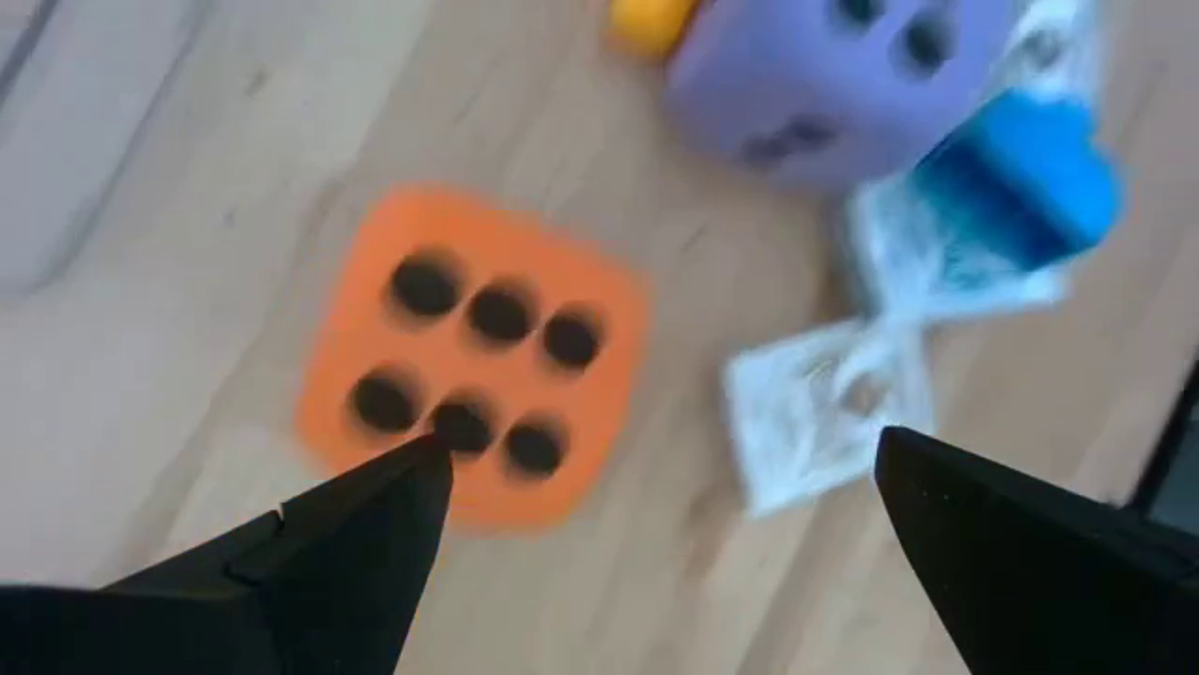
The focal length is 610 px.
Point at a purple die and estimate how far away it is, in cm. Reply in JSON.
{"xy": [821, 87], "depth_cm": 17.2}
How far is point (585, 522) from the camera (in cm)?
24.5
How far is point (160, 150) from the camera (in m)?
0.191
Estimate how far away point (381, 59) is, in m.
0.206
